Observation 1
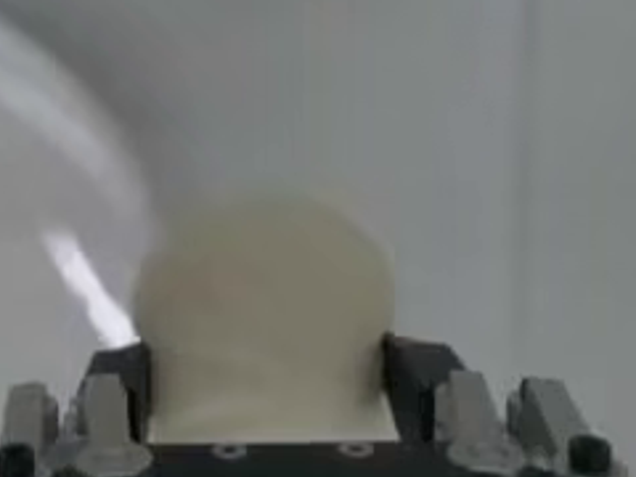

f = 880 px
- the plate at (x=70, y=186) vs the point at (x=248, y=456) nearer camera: the point at (x=248, y=456)
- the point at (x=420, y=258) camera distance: 44.2 cm
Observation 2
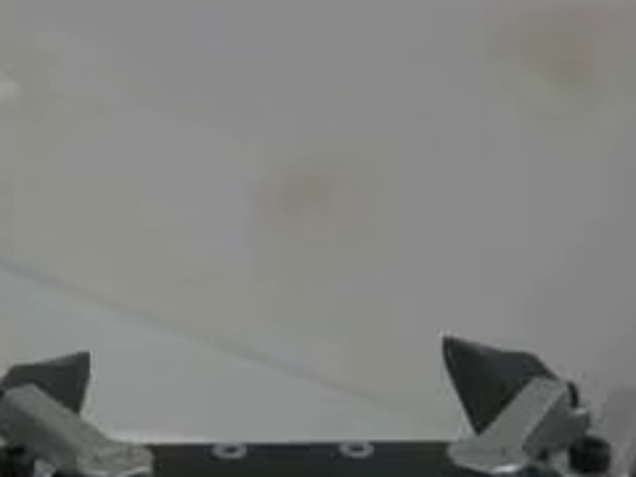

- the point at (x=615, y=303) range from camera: 75.7 cm
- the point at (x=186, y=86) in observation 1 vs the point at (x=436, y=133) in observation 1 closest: the point at (x=186, y=86) in observation 1
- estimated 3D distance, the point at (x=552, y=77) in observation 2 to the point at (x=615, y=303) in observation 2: 19.5 cm
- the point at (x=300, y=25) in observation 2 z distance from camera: 69.0 cm
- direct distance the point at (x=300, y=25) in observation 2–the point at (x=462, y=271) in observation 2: 24.2 cm
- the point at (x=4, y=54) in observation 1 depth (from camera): 32.9 cm
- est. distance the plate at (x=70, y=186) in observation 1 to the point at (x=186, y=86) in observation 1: 6.8 cm
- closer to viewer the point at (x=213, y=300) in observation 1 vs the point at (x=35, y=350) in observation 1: the point at (x=213, y=300) in observation 1
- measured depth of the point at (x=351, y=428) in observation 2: 66.1 cm
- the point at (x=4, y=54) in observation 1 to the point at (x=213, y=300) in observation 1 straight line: 16.8 cm
